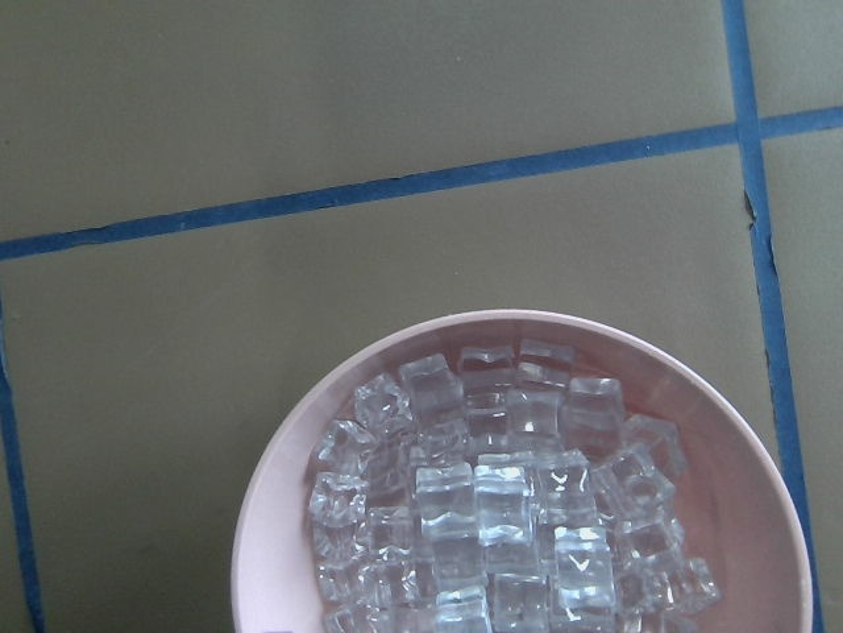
Measure longest side of the ice at <502, 491>.
a: 66mm
b: 133mm
c: 33mm
c
How about the ice at <502, 491>, does it exceed 9mm across?
a: No
b: Yes
b
